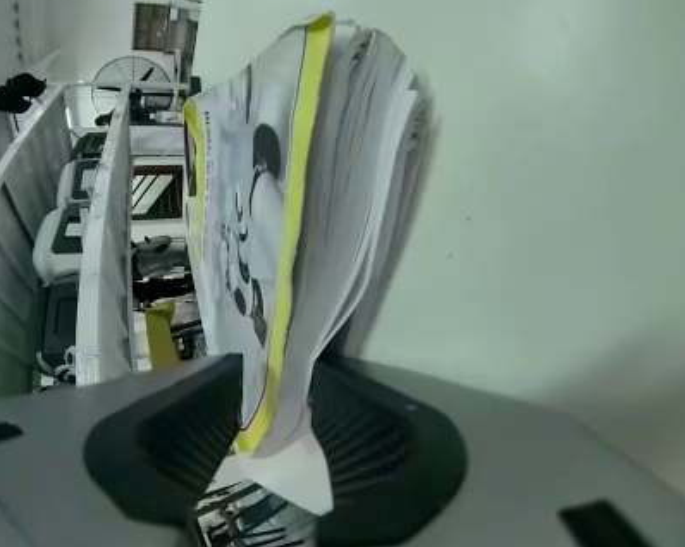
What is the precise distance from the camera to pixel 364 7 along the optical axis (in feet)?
0.224

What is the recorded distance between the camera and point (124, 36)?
212.2cm

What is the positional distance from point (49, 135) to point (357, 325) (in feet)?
5.407

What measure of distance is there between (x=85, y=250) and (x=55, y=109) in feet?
3.865

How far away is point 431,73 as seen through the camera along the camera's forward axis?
0.241ft

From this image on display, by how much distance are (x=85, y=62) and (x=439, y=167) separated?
5.599m

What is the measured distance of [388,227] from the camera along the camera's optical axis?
0.309ft

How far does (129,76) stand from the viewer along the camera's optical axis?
139.5 cm

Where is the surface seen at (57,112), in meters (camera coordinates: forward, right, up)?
(0.679, -1.488, 0.831)

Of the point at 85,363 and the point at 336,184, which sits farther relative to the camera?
the point at 85,363

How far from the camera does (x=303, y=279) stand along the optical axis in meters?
0.099

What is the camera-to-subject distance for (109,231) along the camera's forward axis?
562mm

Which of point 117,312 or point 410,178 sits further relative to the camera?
point 117,312

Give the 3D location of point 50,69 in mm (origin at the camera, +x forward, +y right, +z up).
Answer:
(1619, -4456, 3155)

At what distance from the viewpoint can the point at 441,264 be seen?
78mm

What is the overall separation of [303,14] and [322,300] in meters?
0.139

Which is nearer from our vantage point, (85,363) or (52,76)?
(85,363)
